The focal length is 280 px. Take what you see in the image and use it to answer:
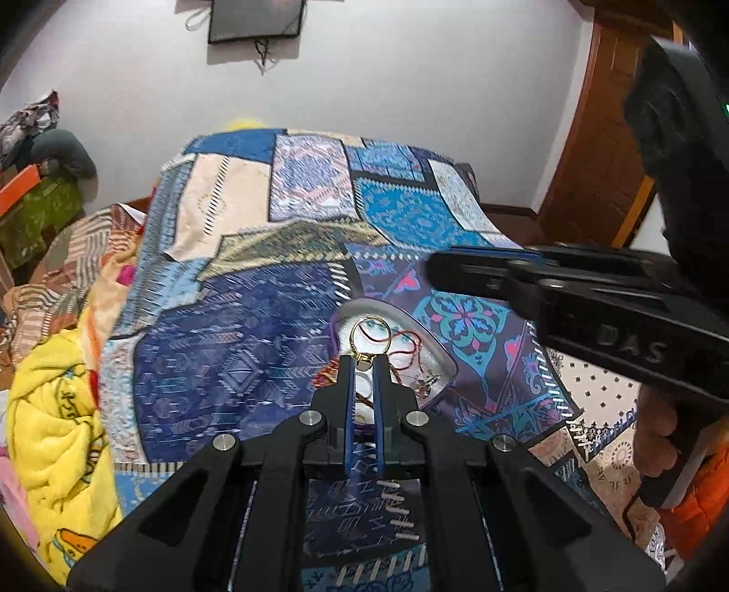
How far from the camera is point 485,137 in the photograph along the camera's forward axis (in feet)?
4.696

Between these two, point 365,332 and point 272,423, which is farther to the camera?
point 365,332

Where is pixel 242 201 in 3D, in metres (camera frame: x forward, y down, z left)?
(0.455, -0.168, 0.225)

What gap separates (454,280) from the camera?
0.115 meters

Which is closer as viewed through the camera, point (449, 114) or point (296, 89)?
point (296, 89)

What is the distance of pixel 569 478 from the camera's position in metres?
0.158

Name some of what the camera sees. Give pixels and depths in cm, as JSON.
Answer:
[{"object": "white wall", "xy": [410, 82], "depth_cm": 109.9}, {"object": "quilt", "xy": [283, 254], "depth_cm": 28.2}]

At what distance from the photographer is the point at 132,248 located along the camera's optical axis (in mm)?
408

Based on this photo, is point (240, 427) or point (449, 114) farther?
point (449, 114)

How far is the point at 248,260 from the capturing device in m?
0.287

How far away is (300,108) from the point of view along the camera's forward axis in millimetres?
1075

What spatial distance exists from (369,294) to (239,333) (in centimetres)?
11.7

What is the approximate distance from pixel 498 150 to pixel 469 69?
0.595 meters

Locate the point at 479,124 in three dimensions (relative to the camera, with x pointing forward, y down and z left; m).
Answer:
(1.355, -1.013, -0.681)

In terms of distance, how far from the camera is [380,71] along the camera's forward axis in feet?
3.385

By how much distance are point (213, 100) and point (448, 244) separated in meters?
1.211

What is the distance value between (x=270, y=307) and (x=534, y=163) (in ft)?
7.230

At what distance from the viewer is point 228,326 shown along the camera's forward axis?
204 millimetres
